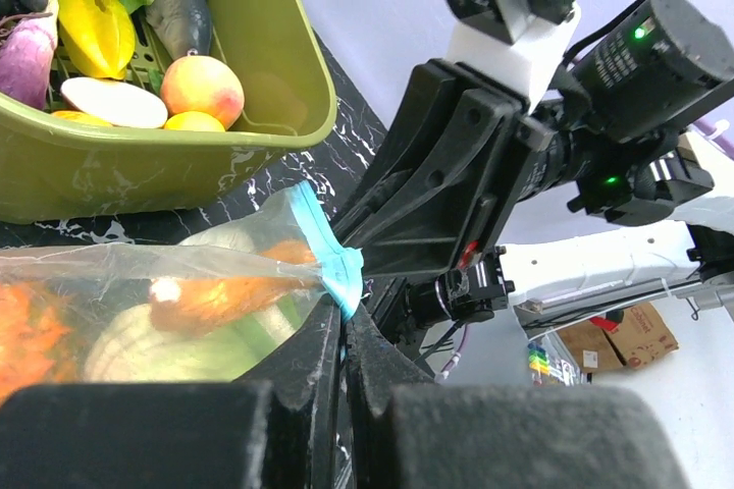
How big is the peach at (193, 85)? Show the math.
Real span ~ 7.2 cm
Edge pixels: (163, 78), (244, 98)
Span in pixels = sqrt((244 - 163)**2 + (98 - 78)**2) = 83 px
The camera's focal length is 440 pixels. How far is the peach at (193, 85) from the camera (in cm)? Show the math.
Depth = focal length * real span / span in pixels = 440 * 7.2 / 83 = 38.2 cm
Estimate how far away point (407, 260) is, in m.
0.25
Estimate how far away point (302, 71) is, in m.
0.39
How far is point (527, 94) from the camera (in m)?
0.20
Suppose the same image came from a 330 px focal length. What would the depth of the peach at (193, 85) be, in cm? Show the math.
Depth = focal length * real span / span in pixels = 330 * 7.2 / 83 = 28.6 cm
